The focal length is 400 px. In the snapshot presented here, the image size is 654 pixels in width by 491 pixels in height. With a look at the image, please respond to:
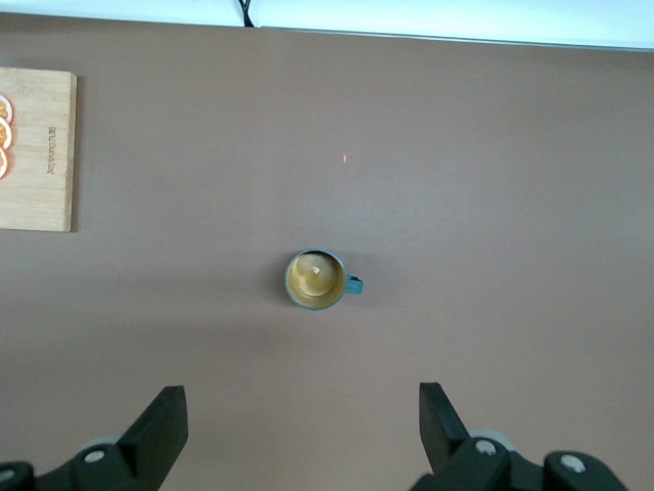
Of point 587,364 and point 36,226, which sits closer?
point 36,226

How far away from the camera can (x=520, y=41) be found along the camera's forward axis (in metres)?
0.617

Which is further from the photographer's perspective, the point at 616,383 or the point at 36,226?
the point at 616,383

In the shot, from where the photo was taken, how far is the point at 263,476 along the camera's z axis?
2.028 feet

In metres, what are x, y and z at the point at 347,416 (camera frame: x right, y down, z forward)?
(0.029, 0.267, 0.620)

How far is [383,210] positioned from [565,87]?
34.9 cm

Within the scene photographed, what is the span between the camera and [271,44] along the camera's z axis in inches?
23.90

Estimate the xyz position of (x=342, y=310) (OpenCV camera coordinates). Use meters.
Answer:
(0.021, 0.099, 0.617)

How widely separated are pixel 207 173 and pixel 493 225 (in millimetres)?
452

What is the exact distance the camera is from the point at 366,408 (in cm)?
62.1

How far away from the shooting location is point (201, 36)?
0.604 meters

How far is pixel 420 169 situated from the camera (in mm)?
616

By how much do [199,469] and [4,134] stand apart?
1.918 ft

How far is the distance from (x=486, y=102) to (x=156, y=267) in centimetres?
57.5

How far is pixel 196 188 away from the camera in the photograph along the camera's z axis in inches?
23.93

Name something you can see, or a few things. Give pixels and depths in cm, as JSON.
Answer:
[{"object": "cup", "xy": [316, 279], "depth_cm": 61.2}]

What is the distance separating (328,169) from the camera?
2.010 feet
